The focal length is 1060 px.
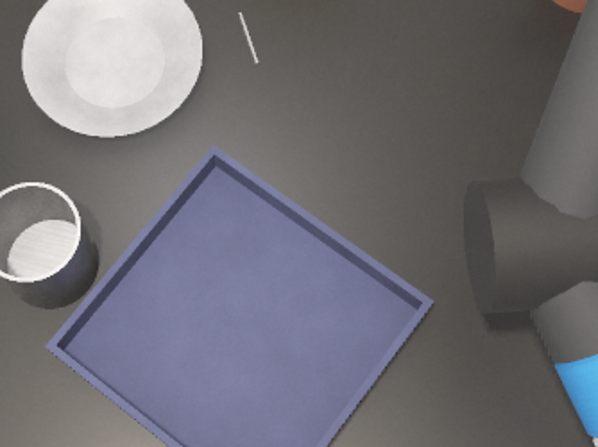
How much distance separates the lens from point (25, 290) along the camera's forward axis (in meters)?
0.79

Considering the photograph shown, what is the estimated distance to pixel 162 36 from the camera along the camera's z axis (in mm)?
917

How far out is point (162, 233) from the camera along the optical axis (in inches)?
34.05

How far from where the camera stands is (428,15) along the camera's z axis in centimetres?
93.4

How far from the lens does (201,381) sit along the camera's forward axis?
82.8cm

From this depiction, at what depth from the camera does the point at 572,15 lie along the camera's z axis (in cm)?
93.7

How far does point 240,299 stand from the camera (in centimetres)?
84.9

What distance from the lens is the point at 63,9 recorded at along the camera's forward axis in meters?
0.91

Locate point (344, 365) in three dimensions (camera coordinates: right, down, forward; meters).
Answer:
(0.036, 0.112, 0.835)

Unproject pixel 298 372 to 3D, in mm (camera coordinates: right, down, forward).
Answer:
(-1, 117, 832)

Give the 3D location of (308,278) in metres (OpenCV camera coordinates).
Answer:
(0.008, 0.044, 0.856)

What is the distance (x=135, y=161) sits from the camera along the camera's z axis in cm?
88.7
